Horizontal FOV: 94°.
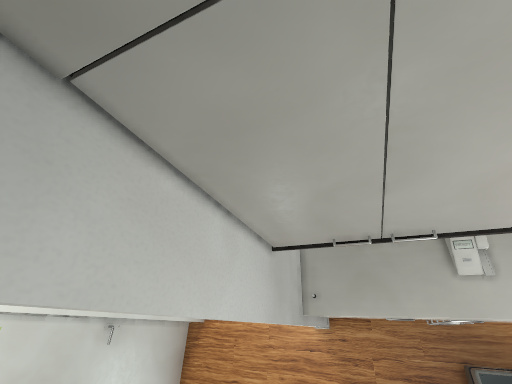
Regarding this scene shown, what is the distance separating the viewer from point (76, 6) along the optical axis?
10.85 inches

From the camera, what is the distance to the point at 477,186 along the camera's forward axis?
1.884 ft

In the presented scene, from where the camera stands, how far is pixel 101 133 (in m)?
0.413

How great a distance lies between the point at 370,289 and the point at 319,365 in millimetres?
1123

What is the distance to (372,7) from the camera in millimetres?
265

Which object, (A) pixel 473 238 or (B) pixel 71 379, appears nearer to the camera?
(A) pixel 473 238

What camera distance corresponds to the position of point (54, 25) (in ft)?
0.966

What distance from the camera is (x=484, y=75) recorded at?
1.079ft

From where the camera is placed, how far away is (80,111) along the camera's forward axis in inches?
15.19

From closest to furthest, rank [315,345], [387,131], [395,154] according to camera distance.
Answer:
[387,131]
[395,154]
[315,345]

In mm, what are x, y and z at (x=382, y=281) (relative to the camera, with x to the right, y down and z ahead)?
(691, 489, 1307)

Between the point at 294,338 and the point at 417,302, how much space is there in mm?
1289

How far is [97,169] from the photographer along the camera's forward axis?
0.396 m

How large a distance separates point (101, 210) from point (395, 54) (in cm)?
48.7

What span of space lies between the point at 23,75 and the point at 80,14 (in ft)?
0.410

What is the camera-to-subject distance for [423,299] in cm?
120.2

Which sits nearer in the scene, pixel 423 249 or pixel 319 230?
pixel 319 230

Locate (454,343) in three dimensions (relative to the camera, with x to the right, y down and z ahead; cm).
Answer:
(142.8, 109.0, 172.1)

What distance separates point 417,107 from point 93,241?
1.806 ft

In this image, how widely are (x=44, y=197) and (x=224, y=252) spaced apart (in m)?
0.472

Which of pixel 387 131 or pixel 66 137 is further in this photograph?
pixel 387 131

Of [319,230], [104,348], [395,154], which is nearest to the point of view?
[395,154]

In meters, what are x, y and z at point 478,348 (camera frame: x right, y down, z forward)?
(1.546, 1.087, 1.663)
